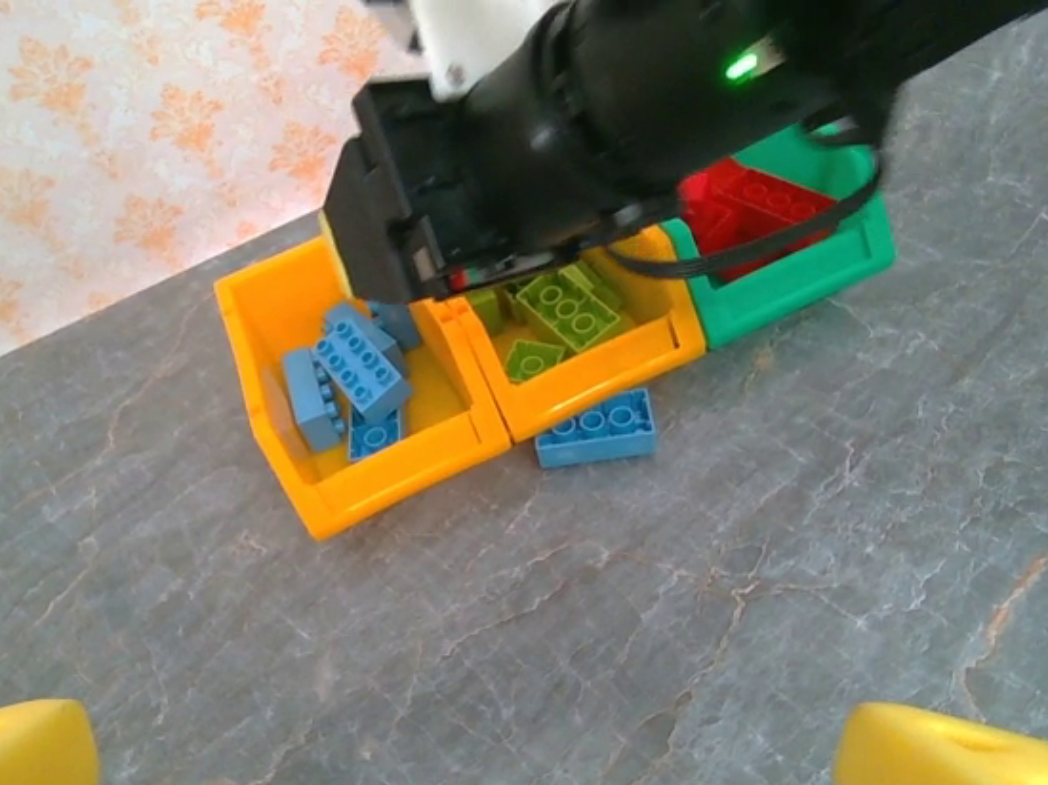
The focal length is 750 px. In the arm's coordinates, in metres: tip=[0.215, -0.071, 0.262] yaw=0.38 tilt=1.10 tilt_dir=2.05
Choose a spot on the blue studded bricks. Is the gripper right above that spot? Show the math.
Blue studded bricks: pixel (353, 368)
Going straight down, the gripper lands: below the picture
Gap right in the picture ≈ -0.110 m
Gap up in the picture ≈ 0.279 m
Picture right, in the arm's axes = (cos(yaw), sin(yaw)) = (cos(0.38), sin(0.38)) = (0.929, 0.371)
Picture up, in the arm's axes = (-sin(yaw), cos(yaw)) = (-0.371, 0.929)
Move = gap right × picture right + gap up × picture up = -0.110 × (0.929, 0.371) + 0.279 × (-0.371, 0.929) = (-0.206, 0.218) m
Target = tip + move = (0.215, -0.071) + (-0.206, 0.218) = (0.009, 0.147) m
Distance to move = √((-0.206)² + 0.218²) = 0.300 m
Lined up (within 0.02 m)? 0.300 ≥ 0.02, so no
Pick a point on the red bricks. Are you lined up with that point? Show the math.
Red bricks: pixel (757, 199)
Going straight down, the gripper lands: below the picture
Gap right in the picture ≈ 0.138 m
Gap up in the picture ≈ 0.366 m
Picture right, in the arm's axes = (cos(yaw), sin(yaw)) = (cos(0.38), sin(0.38)) = (0.929, 0.371)
Picture up, in the arm's axes = (-sin(yaw), cos(yaw)) = (-0.371, 0.929)
Move = gap right × picture right + gap up × picture up = 0.138 × (0.929, 0.371) + 0.366 × (-0.371, 0.929) = (-0.008, 0.391) m
Target = tip + move = (0.215, -0.071) + (-0.008, 0.391) = (0.207, 0.320) m
Distance to move = √((-0.008)² + 0.391²) = 0.391 m
Lined up (within 0.02 m)? 0.391 ≥ 0.02, so no
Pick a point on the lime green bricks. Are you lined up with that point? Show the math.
Lime green bricks: pixel (561, 303)
Going straight down, the gripper lands: below the picture
Gap right in the picture ≈ 0.014 m
Gap up in the picture ≈ 0.311 m
Picture right, in the arm's axes = (cos(yaw), sin(yaw)) = (cos(0.38), sin(0.38)) = (0.929, 0.371)
Picture up, in the arm's axes = (-sin(yaw), cos(yaw)) = (-0.371, 0.929)
Move = gap right × picture right + gap up × picture up = 0.014 × (0.929, 0.371) + 0.311 × (-0.371, 0.929) = (-0.102, 0.294) m
Target = tip + move = (0.215, -0.071) + (-0.102, 0.294) = (0.113, 0.223) m
Distance to move = √((-0.102)² + 0.294²) = 0.311 m
Lined up (within 0.02 m)? 0.311 ≥ 0.02, so no
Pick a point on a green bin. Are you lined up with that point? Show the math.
Green bin: pixel (799, 277)
Going straight down, the gripper lands: below the picture
Gap right in the picture ≈ 0.145 m
Gap up in the picture ≈ 0.299 m
Picture right, in the arm's axes = (cos(yaw), sin(yaw)) = (cos(0.38), sin(0.38)) = (0.929, 0.371)
Picture up, in the arm's axes = (-sin(yaw), cos(yaw)) = (-0.371, 0.929)
Move = gap right × picture right + gap up × picture up = 0.145 × (0.929, 0.371) + 0.299 × (-0.371, 0.929) = (0.024, 0.332) m
Target = tip + move = (0.215, -0.071) + (0.024, 0.332) = (0.239, 0.261) m
Distance to move = √(0.024² + 0.332²) = 0.333 m
Lined up (within 0.02 m)? 0.333 ≥ 0.02, so no
